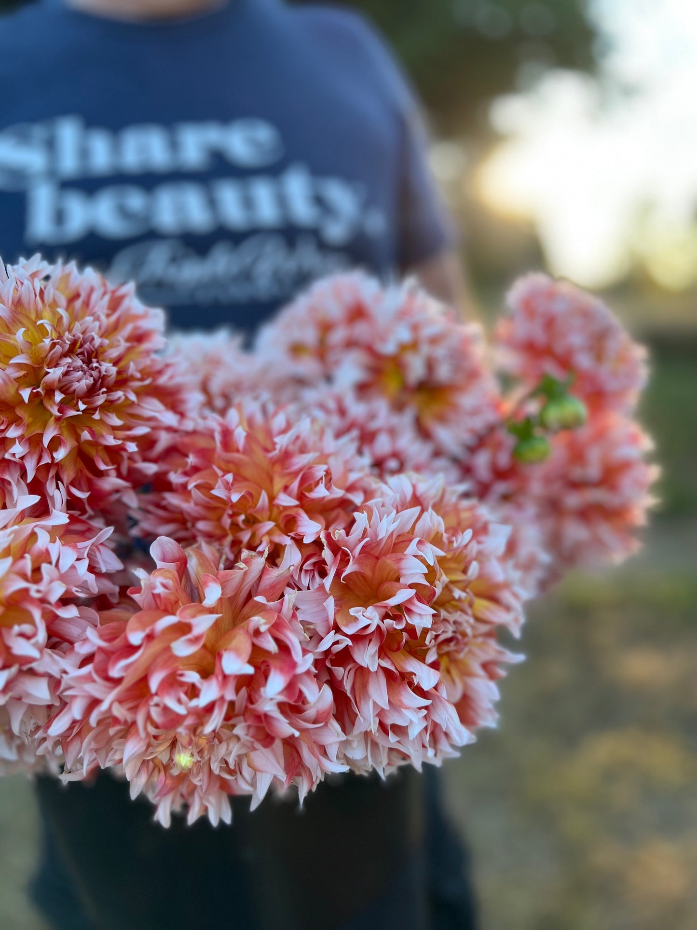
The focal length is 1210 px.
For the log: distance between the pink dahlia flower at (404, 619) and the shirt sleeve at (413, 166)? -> around 66.9 centimetres
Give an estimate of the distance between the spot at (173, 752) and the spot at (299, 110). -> around 63.5 centimetres
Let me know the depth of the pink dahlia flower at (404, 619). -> around 55.1 centimetres
